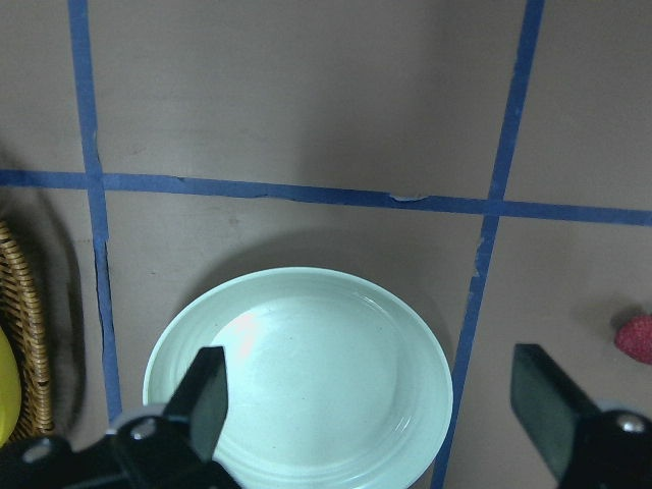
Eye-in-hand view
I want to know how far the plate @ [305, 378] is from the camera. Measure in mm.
318 millimeters or so.
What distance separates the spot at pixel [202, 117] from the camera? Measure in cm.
Estimated at 26.6 centimeters.
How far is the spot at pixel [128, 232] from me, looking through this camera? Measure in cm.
28.8 centimeters.
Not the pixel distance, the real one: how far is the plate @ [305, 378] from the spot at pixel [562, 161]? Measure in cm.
I'd say 21.1 centimeters.
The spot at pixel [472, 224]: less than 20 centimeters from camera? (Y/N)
N
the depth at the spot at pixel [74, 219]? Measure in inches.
11.2 inches or so.
